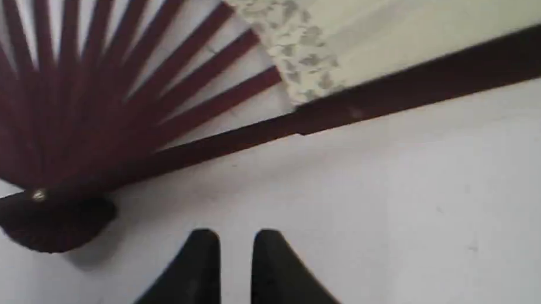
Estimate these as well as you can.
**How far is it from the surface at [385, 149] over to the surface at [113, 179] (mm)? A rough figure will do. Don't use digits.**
one hundred seventeen millimetres

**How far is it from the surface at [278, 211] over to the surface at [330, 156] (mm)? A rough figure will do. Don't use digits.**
thirty-four millimetres

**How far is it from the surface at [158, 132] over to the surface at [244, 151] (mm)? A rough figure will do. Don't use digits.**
thirty-nine millimetres

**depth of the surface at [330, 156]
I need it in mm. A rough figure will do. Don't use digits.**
two hundred thirty-seven millimetres

